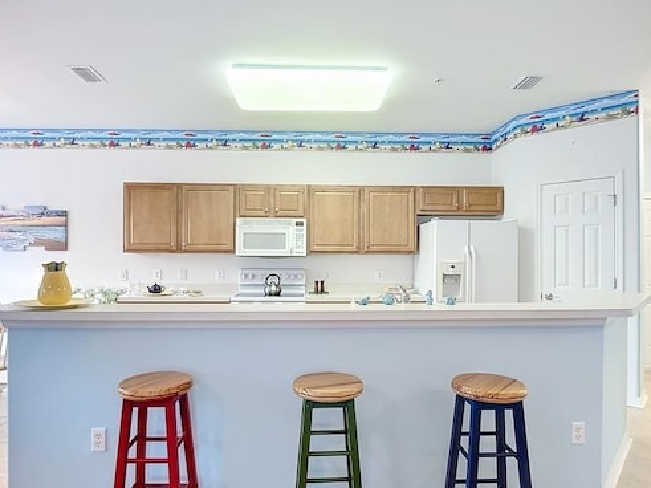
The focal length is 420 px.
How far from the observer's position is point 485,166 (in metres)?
4.83

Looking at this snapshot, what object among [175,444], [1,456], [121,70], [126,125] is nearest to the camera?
[175,444]

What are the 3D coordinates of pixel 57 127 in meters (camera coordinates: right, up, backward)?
(-2.91, 1.25, -4.55)

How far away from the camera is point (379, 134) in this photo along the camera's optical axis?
4786 mm

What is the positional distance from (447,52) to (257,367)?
235 cm

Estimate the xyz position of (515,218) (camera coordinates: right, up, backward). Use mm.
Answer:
(1992, 267, -4388)

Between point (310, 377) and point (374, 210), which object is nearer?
point (310, 377)

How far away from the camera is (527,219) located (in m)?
4.23

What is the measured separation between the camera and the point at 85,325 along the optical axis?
76.8 inches

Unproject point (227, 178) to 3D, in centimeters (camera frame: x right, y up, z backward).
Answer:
(-110, 73, -470)

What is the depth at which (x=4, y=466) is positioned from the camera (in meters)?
2.49

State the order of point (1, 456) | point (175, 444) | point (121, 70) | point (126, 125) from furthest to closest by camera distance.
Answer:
point (126, 125)
point (121, 70)
point (1, 456)
point (175, 444)

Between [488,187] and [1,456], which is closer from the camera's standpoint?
[1,456]

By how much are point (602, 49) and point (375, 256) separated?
273cm

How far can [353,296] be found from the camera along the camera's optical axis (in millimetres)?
4524

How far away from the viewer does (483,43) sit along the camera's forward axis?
2703 millimetres

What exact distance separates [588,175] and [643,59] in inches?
42.0

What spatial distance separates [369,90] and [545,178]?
2.05 m

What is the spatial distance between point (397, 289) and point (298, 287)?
1.09 m

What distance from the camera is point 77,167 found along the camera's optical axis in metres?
4.62

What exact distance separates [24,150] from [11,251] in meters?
1.12

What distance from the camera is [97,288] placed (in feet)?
14.8

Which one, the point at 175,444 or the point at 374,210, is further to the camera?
the point at 374,210
